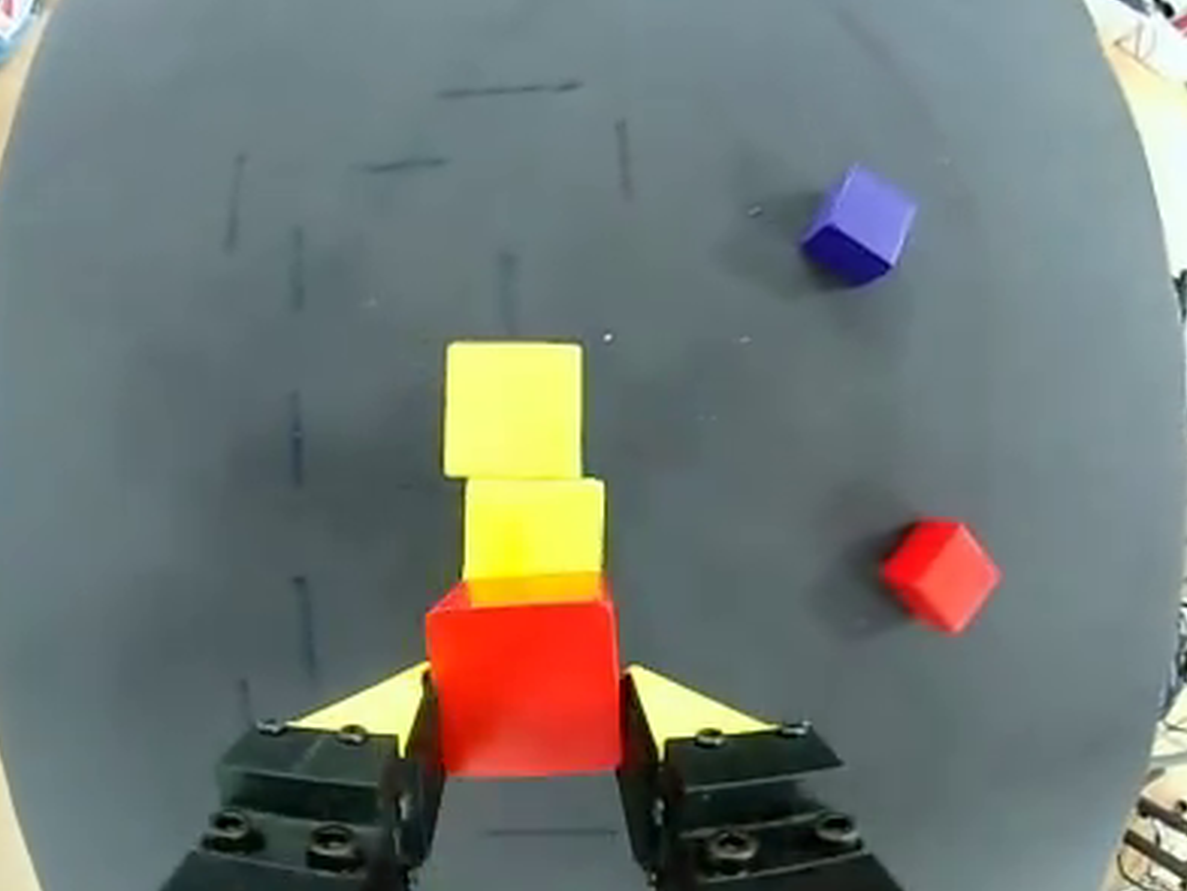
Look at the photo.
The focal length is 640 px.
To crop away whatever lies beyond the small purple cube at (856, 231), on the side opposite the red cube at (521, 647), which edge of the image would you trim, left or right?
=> right
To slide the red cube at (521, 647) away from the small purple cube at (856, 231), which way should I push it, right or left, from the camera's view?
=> left
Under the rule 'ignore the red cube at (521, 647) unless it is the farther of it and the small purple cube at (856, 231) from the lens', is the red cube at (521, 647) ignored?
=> yes
